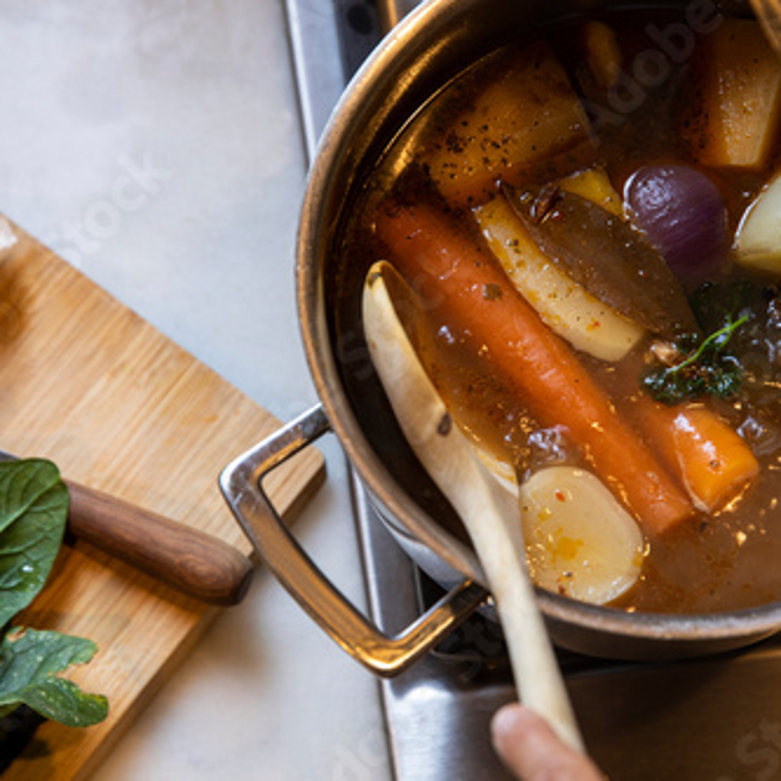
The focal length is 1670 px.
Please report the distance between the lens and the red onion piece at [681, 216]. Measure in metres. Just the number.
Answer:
0.641
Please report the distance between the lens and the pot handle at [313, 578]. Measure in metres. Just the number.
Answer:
0.591
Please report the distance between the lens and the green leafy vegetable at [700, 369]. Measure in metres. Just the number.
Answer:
0.633
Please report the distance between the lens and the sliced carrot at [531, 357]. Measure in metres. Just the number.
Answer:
0.636
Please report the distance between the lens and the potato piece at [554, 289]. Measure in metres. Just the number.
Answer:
0.642
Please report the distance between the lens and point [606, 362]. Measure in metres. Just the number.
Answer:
0.643
